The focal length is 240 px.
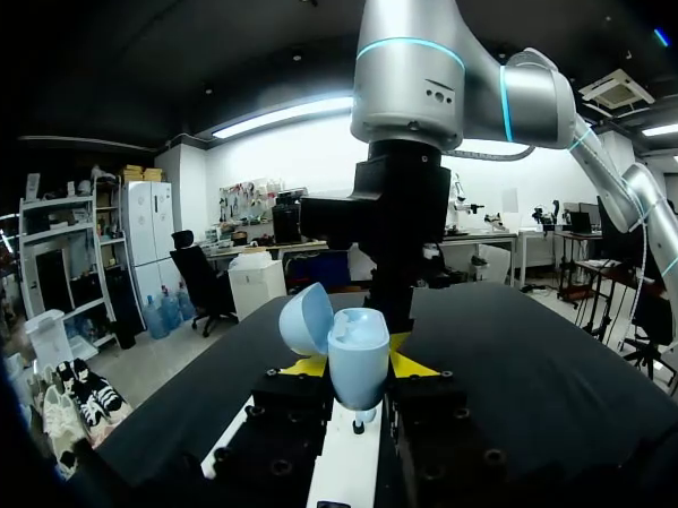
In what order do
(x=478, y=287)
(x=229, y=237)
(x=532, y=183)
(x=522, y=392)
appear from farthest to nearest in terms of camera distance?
(x=229, y=237), (x=532, y=183), (x=478, y=287), (x=522, y=392)

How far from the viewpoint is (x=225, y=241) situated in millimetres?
3182

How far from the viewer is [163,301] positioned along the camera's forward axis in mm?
2188

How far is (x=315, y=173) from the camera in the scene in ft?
10.134

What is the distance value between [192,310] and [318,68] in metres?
3.501

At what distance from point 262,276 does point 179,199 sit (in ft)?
6.942

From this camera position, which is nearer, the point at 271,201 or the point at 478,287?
the point at 478,287

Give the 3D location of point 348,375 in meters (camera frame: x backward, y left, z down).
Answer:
(-0.088, -0.003, 0.049)

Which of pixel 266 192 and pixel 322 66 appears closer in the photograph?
pixel 322 66

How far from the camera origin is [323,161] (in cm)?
305.1

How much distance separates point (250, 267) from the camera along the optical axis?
214.6 cm

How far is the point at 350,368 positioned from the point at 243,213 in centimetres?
364.7

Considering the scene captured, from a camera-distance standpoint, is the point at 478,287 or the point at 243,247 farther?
the point at 243,247

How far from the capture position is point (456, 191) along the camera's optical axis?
2433mm

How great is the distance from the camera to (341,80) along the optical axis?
2.445 meters

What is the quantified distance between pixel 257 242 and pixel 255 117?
5.611 ft

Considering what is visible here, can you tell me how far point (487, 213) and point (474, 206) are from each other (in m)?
0.449

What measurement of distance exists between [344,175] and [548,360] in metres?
3.035

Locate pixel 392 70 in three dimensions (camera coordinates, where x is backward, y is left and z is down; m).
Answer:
(-0.131, -0.034, -0.132)

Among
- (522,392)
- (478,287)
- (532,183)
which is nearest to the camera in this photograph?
(522,392)

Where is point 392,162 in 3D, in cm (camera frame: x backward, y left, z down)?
(-15.6, -3.6, -6.5)

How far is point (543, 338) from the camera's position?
0.263m

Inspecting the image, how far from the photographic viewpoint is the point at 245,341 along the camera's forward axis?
1.379ft
